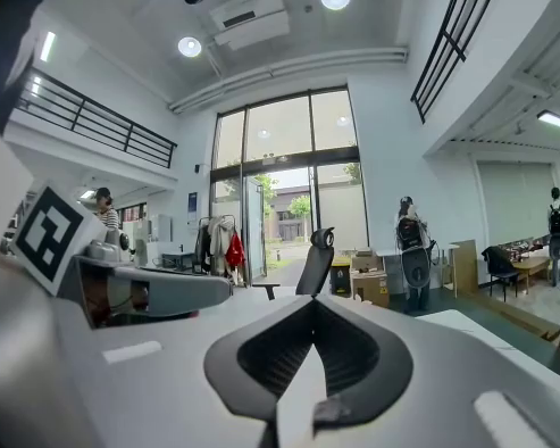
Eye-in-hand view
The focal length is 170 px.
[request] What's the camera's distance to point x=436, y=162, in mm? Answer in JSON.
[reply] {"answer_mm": 2084}
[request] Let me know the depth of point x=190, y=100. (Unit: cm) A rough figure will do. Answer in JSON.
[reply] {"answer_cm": 379}
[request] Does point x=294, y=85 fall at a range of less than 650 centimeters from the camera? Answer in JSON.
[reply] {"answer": true}
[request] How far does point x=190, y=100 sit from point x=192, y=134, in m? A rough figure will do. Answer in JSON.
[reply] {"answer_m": 0.95}
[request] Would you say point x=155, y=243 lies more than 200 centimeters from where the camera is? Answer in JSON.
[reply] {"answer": true}
